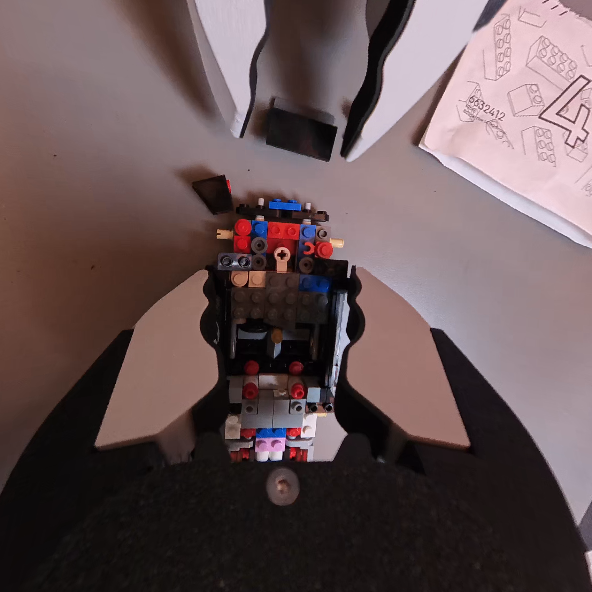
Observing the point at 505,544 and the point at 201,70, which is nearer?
the point at 505,544

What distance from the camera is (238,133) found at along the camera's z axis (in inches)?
4.57

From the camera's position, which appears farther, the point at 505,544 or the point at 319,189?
the point at 319,189

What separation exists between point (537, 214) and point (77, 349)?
10.72 inches

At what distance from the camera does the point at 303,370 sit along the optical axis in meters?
0.151

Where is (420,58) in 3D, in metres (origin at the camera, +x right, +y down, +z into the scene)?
(0.039, -0.075, 0.088)

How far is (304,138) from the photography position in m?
0.135

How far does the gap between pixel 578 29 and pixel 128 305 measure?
283mm

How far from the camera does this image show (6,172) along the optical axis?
12.5cm

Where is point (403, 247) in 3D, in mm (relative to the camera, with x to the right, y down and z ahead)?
(62, -29, 166)

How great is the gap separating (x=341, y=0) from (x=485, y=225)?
143 mm

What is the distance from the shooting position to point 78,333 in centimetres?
14.4

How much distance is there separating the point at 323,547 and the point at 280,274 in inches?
4.02

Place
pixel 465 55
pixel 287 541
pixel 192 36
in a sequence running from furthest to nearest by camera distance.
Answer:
pixel 465 55 → pixel 192 36 → pixel 287 541

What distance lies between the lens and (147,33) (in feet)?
0.409

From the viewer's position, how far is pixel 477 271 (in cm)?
17.7

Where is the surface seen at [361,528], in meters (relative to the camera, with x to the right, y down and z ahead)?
(0.010, 0.037, 0.046)

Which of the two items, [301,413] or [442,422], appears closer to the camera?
[442,422]

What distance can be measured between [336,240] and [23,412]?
7.51 inches

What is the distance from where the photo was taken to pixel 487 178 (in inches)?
6.34

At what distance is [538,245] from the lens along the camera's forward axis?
0.181 metres

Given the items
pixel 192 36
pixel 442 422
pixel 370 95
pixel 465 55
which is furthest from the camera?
pixel 465 55

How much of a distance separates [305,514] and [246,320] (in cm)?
9.5
